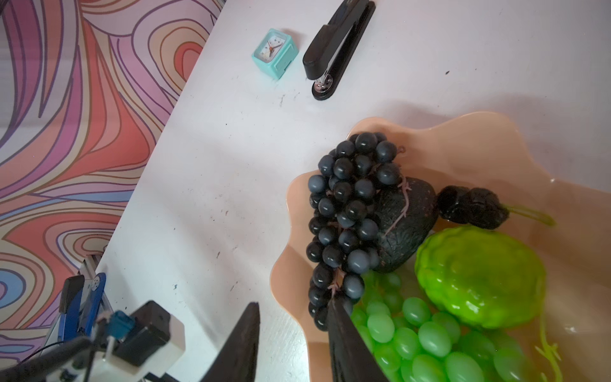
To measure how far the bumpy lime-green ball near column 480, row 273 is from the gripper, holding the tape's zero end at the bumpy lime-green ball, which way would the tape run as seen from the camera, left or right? left
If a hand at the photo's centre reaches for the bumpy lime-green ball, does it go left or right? right
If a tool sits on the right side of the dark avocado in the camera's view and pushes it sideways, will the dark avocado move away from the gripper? no
